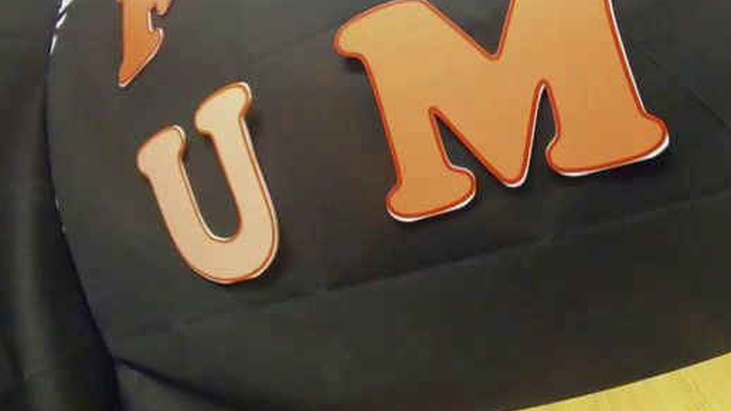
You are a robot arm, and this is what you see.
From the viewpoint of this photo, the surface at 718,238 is 18.9 inches away.
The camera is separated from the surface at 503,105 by 21.7 inches.
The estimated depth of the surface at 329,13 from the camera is 24.9 inches.
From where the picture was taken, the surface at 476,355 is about 26.1 inches away.
